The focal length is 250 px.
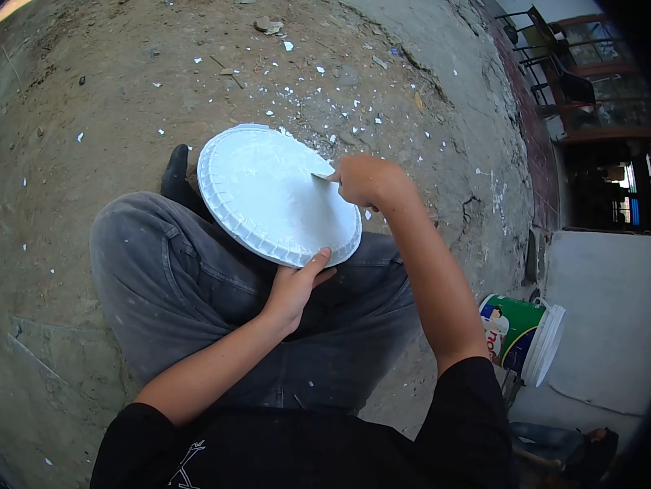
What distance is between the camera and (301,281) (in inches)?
12.31

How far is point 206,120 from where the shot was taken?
1.405 feet

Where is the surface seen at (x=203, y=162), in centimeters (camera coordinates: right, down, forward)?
(-18.1, -12.6, 33.0)

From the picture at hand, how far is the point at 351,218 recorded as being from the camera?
46.0 cm

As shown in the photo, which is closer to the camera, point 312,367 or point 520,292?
point 312,367

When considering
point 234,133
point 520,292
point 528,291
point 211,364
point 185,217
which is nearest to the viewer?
point 211,364

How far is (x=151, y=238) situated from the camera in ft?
0.763

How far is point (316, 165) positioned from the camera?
49.2 cm

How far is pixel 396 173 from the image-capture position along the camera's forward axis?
0.270 meters

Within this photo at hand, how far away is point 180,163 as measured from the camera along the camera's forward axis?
1.110 ft

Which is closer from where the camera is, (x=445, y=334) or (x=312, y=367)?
(x=445, y=334)

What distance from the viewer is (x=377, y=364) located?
0.404 meters

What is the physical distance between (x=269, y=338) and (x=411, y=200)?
23.8cm

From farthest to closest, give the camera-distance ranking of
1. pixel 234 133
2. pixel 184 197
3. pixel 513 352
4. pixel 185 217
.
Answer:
pixel 513 352 > pixel 234 133 > pixel 184 197 > pixel 185 217

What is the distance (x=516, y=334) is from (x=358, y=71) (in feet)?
3.289

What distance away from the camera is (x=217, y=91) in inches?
16.96

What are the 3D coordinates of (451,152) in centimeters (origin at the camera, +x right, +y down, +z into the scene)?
(44.0, -31.2, 74.1)

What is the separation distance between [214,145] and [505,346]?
41.58 inches

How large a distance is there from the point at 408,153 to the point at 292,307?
1.906 feet

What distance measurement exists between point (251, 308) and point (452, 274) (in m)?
0.285

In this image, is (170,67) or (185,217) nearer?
(185,217)

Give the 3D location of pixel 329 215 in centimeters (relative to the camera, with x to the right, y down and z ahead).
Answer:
(0.7, -4.9, 42.3)

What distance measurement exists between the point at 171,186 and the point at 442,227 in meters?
0.713
